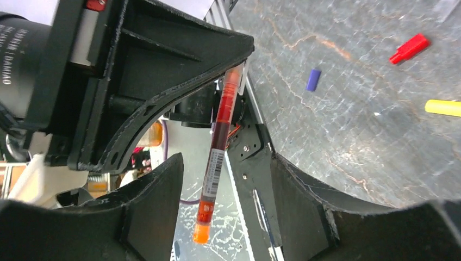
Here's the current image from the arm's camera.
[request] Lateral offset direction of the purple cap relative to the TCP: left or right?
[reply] That's right.
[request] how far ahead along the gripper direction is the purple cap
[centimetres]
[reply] 19.1 centimetres from the fingertips.
